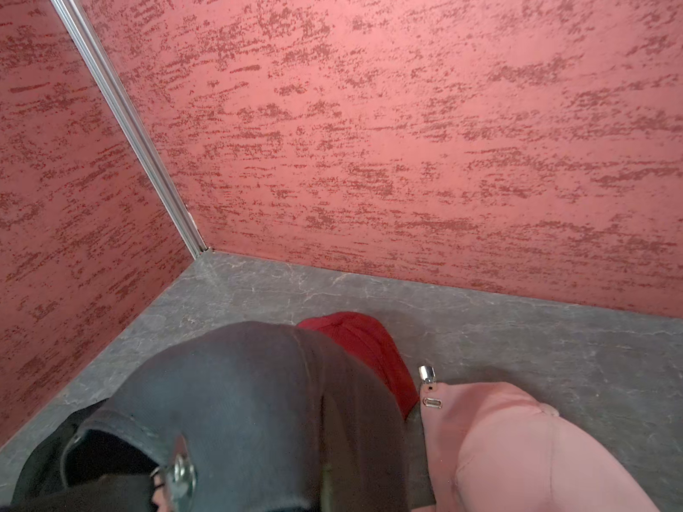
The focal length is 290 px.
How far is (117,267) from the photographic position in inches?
24.89

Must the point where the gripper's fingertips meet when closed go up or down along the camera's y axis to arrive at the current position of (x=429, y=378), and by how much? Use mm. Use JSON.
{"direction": "down", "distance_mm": 110}

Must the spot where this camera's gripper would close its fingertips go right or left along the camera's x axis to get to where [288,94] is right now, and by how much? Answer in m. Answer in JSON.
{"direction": "left", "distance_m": 0.077}

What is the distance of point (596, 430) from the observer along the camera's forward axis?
0.360 m

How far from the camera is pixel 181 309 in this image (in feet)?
2.030

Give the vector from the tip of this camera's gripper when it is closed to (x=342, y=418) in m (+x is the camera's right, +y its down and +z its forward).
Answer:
(0.009, -0.003, -0.007)

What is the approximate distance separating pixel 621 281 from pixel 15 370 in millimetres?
1018

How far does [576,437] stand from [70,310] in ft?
2.728

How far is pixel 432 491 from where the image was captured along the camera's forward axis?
0.332m

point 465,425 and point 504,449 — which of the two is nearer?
point 504,449

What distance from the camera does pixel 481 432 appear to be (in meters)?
0.299

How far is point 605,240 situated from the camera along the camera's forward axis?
0.413m

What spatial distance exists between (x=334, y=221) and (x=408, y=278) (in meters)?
0.181

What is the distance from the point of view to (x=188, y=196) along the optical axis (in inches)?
28.10

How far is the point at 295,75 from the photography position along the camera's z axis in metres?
0.424

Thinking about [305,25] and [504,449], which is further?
[305,25]

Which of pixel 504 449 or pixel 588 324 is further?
pixel 588 324

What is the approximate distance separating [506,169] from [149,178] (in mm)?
754

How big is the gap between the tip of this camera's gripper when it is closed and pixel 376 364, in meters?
0.270

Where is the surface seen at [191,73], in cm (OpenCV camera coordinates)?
(-27.3, -30.7, 48.9)

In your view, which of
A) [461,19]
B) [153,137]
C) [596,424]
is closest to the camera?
[461,19]

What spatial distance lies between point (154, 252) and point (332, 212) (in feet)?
1.659

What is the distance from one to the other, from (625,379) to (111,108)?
98.3cm

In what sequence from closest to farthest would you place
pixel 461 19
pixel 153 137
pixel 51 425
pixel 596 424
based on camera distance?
pixel 461 19 < pixel 596 424 < pixel 51 425 < pixel 153 137

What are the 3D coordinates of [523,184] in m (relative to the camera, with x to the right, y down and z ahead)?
(0.238, -0.088, 0.406)

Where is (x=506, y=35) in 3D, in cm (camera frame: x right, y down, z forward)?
(17.3, -21.9, 32.0)

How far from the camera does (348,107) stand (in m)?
0.426
